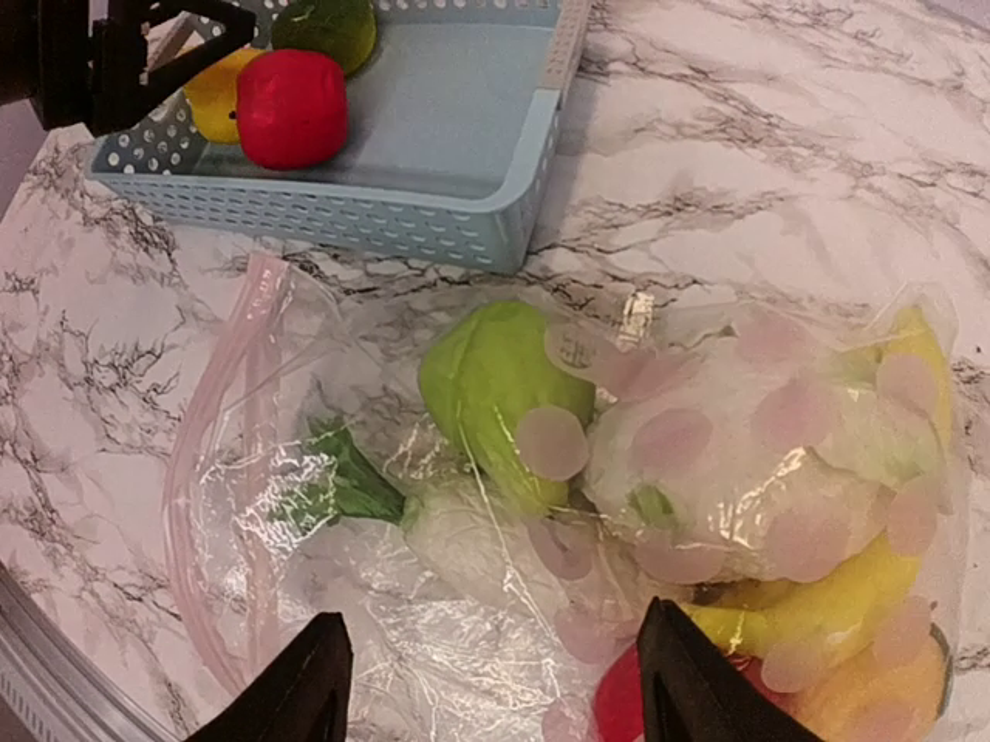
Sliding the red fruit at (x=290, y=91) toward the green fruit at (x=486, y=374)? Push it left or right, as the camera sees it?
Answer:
right
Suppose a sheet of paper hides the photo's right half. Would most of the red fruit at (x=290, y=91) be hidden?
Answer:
no
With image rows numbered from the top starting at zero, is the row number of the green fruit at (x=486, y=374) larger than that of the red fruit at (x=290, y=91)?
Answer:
yes
